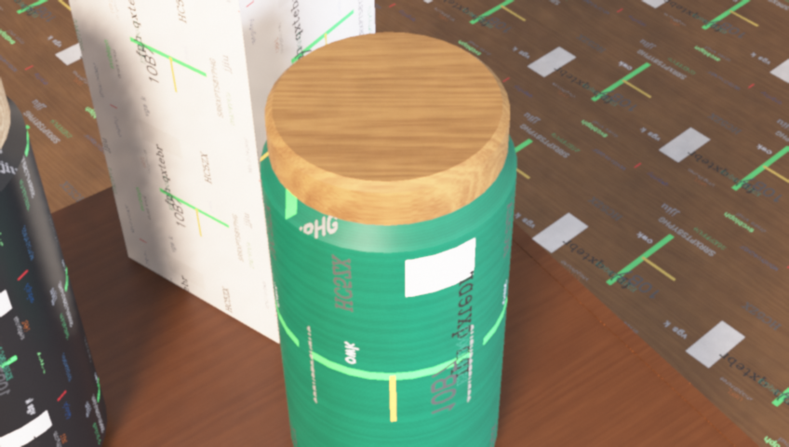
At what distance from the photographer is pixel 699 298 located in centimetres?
110.7

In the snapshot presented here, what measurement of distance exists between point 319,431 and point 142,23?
0.135 meters

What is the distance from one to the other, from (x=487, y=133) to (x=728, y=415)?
76.0 centimetres

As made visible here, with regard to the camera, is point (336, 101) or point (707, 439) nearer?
point (336, 101)

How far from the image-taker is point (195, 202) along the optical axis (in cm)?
43.6

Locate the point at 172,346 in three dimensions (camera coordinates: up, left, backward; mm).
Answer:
(-44, 80, -461)

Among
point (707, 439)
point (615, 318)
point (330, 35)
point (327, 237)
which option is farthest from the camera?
point (615, 318)

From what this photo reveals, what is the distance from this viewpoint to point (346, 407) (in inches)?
14.60

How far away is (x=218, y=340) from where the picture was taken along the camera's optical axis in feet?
1.520

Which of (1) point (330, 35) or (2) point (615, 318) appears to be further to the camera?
(2) point (615, 318)

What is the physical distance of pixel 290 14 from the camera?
379 millimetres

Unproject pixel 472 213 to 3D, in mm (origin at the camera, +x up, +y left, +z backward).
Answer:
(2, -20, -326)

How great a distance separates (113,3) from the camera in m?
0.393

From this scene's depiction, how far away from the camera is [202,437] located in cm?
43.3

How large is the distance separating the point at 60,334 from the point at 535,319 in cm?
17.5

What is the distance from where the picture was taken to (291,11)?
379 mm

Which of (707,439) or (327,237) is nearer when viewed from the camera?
(327,237)

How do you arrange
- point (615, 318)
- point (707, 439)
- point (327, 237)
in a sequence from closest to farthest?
1. point (327, 237)
2. point (707, 439)
3. point (615, 318)

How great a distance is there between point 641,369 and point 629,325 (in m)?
0.646

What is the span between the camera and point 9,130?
340 millimetres

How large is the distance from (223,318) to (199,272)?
0.020 m

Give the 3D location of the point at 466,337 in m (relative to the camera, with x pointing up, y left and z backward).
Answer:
(-0.032, -0.020, -0.356)

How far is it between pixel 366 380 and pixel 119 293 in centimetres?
15.5
